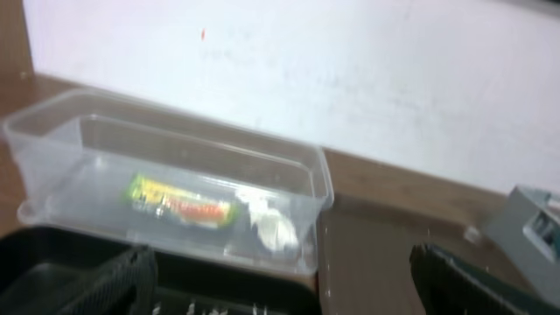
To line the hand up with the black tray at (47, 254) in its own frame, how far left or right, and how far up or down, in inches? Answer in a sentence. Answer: The gripper should go 8 inches to the left and 5 inches down.
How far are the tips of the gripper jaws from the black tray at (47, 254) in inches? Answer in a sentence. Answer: The black tray is 11 inches away.
